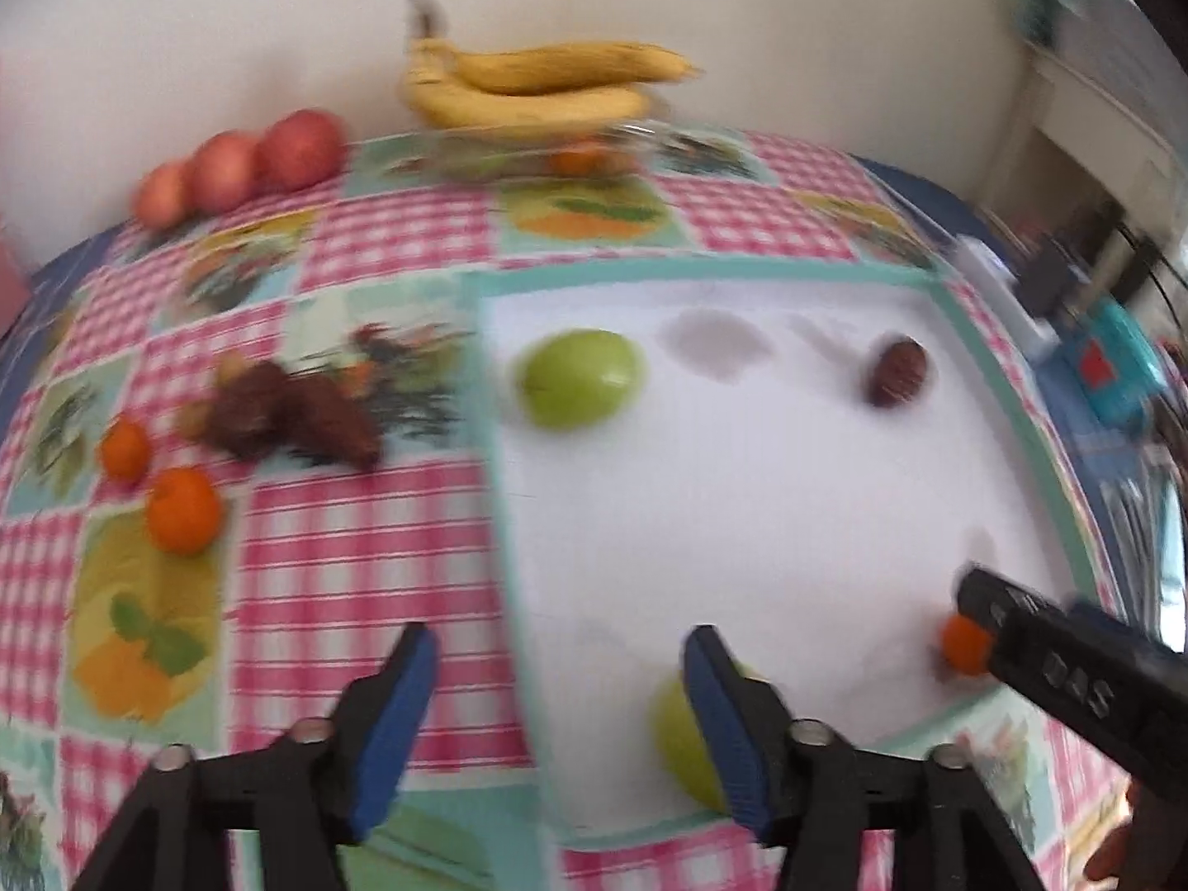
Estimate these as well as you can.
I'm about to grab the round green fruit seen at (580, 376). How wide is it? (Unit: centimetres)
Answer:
I'd say 4.9 cm.
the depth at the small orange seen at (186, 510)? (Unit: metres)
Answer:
0.166 m.
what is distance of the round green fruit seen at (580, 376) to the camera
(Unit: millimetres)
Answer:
Maybe 182 mm.
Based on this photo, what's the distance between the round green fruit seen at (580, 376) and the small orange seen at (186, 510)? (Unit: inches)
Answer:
Estimated: 6.6 in.
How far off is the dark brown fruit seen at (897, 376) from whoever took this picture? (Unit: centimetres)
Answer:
The depth is 20.0 cm.
